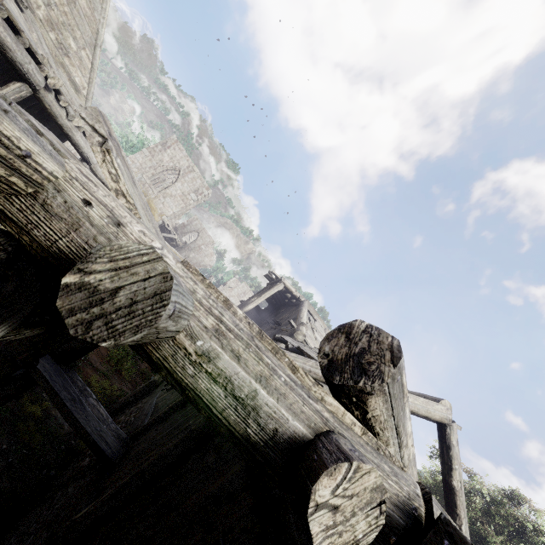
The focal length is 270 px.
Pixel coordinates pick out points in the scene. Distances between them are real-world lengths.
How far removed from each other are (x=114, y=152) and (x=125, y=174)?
0.17 metres

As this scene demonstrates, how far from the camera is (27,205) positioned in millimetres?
1087

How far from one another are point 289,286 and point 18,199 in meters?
19.2

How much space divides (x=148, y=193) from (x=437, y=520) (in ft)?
88.8

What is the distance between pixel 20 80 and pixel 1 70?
8.31 feet

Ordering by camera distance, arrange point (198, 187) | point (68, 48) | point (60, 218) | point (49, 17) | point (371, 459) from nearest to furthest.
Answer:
point (60, 218)
point (371, 459)
point (49, 17)
point (68, 48)
point (198, 187)

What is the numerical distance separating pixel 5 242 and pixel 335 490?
5.59 ft

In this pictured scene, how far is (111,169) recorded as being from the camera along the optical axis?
2.16 metres

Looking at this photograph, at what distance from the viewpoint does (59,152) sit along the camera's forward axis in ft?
5.87

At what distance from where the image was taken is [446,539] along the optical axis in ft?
3.71

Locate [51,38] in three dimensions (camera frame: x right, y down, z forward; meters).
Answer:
(-7.93, -8.39, 9.78)

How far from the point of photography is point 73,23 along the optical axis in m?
9.82

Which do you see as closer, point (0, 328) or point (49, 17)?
point (0, 328)

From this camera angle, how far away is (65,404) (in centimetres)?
428

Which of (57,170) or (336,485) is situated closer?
(336,485)

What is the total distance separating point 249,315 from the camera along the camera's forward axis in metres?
23.6

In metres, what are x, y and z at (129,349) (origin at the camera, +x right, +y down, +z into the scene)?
(-8.35, 4.51, 15.95)

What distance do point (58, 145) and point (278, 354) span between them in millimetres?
2054

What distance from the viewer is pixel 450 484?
6676 mm

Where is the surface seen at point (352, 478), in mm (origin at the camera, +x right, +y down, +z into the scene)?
(297, 758, 1005)

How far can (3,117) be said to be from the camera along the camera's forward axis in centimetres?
85

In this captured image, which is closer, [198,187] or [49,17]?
[49,17]

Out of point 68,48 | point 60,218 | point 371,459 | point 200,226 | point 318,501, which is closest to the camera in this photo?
point 318,501
